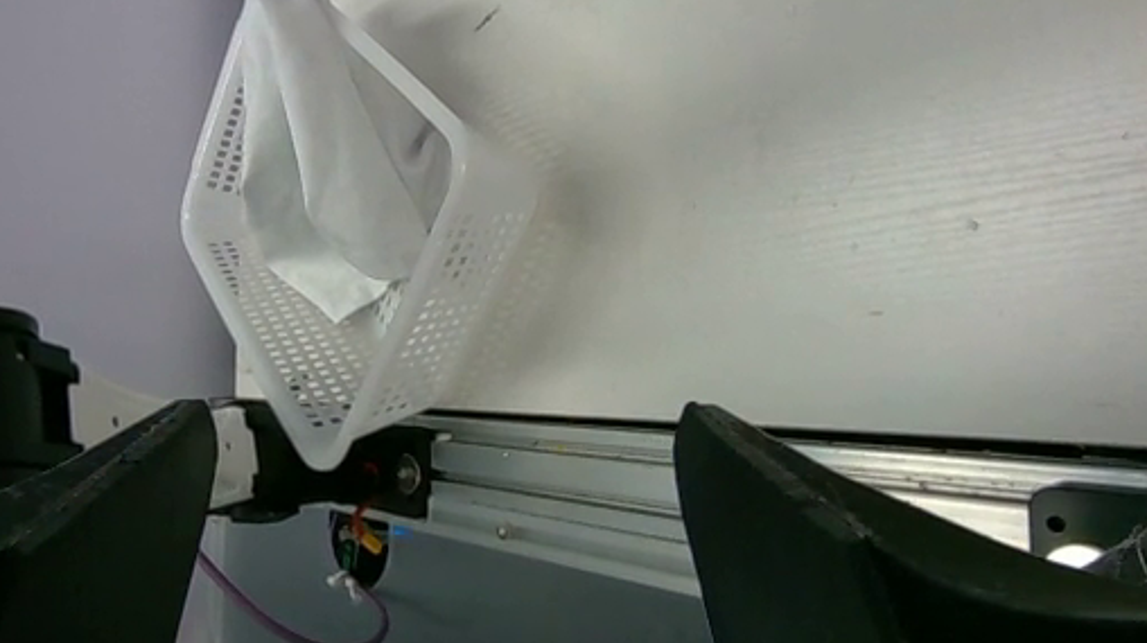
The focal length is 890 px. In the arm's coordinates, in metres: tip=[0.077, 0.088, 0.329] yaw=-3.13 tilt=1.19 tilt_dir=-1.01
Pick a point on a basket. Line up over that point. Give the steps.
Basket: pixel (403, 335)
Spot straight below the gripper: (1096, 370)
Gap right in the image ≈ -0.330 m
Gap up in the image ≈ 0.016 m
Image right, in the arm's axes = (cos(yaw), sin(yaw)) = (cos(-3.13), sin(-3.13)) = (-1.000, -0.012)
Image up, in the arm's axes = (-sin(yaw), cos(yaw)) = (0.012, -1.000)
Move = gap right × image right + gap up × image up = -0.330 × (-1.000, -0.012) + 0.016 × (0.012, -1.000) = (0.330, -0.012) m
Target = tip + move = (0.077, 0.088) + (0.330, -0.012) = (0.407, 0.076) m
Distance to move = √(0.330² + (-0.012)²) = 0.330 m
Lined up already (within 0.02 m)? 0.330 ≥ 0.02, so no
